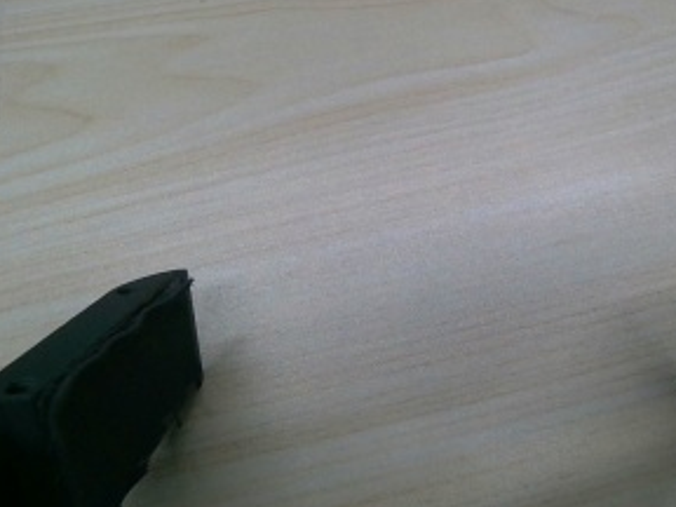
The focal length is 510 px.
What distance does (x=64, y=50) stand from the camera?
151 mm

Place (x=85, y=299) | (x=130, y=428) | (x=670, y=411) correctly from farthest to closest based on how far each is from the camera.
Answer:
(x=85, y=299) > (x=670, y=411) > (x=130, y=428)

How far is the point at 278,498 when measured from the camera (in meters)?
0.10

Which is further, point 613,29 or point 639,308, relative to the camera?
point 613,29

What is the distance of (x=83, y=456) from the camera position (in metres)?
0.06

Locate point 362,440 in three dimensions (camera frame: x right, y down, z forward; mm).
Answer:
(5, 36, 99)

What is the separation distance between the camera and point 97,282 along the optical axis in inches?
4.69

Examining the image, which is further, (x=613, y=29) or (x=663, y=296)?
(x=613, y=29)

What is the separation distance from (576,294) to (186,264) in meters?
0.09

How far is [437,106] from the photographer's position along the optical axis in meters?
0.13

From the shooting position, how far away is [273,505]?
9.6 cm

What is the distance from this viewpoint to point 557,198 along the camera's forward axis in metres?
0.11

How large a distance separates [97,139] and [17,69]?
37 millimetres

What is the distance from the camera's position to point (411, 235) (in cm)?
11.5

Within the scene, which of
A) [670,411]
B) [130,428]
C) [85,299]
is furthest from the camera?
[85,299]

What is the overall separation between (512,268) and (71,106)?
11.9 cm

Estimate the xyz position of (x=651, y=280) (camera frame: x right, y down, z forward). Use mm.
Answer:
(68, 6, 104)

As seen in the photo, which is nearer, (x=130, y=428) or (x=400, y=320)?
(x=130, y=428)

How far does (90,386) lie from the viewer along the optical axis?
6.6 cm

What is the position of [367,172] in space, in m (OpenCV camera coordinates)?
(0.007, -0.019, 0.122)

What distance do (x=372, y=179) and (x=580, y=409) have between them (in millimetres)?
68

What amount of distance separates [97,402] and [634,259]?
0.342ft
